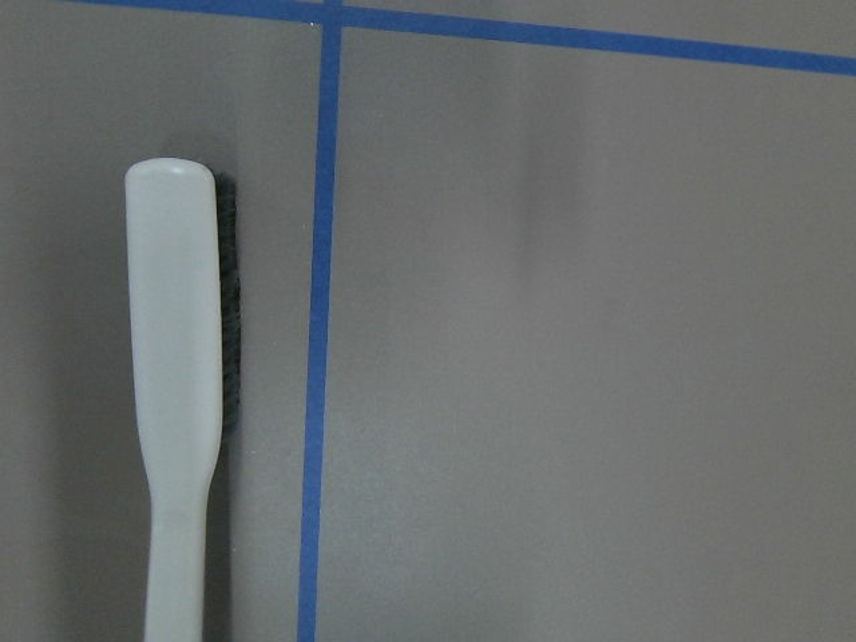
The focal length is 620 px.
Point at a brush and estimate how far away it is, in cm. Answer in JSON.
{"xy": [182, 257], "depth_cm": 28.3}
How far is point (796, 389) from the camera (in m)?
0.359
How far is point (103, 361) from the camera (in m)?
0.321
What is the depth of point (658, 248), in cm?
34.3
